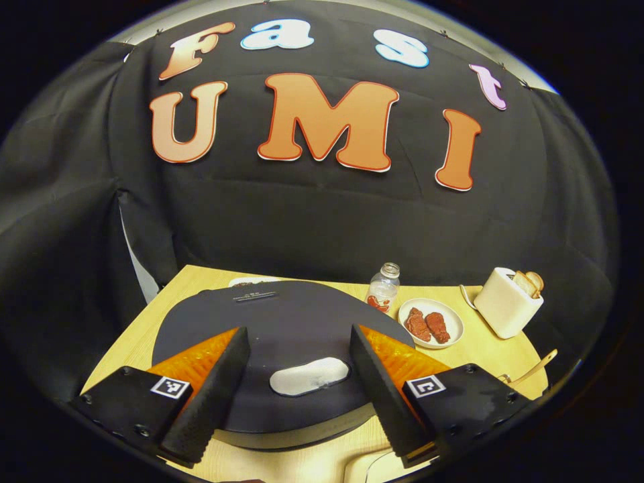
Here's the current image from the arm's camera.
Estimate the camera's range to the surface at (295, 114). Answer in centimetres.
46.8 cm

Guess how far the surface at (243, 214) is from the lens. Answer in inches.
24.1 in

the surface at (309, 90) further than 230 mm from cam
Yep

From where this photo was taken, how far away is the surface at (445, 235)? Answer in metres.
0.649 m

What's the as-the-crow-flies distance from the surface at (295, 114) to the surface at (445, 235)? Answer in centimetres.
62.8 cm

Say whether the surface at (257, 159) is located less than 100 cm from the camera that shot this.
Yep

